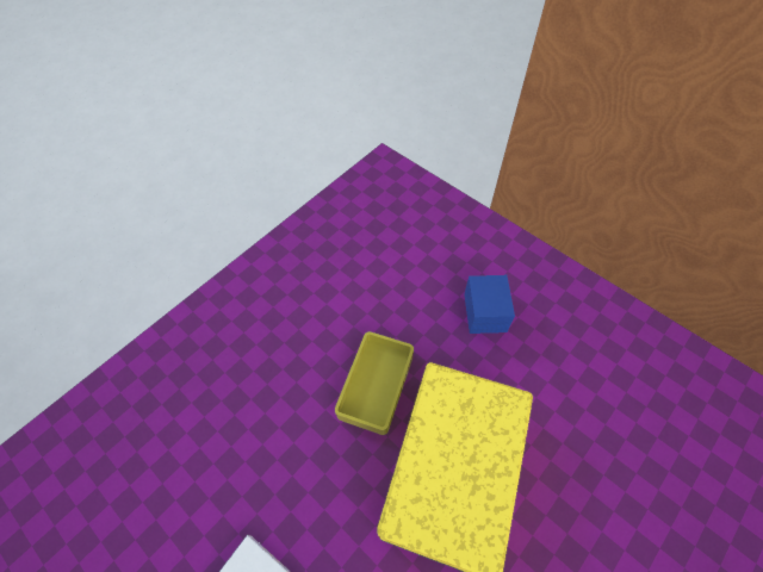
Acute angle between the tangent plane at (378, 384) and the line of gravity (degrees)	90 degrees
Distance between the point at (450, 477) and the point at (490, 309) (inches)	4.9 in
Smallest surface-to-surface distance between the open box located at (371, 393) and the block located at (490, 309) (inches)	1.9 in
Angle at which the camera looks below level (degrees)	59 degrees
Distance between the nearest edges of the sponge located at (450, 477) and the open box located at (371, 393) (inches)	0.5 in
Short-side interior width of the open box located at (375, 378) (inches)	1.3 in
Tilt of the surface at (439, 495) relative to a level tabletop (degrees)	0 degrees
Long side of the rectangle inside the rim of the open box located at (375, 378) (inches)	2.4 in
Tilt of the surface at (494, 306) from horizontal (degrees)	0 degrees
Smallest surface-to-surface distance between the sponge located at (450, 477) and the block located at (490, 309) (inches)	1.9 in
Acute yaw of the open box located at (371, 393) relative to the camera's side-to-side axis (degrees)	71 degrees
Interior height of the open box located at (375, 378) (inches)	0.4 in
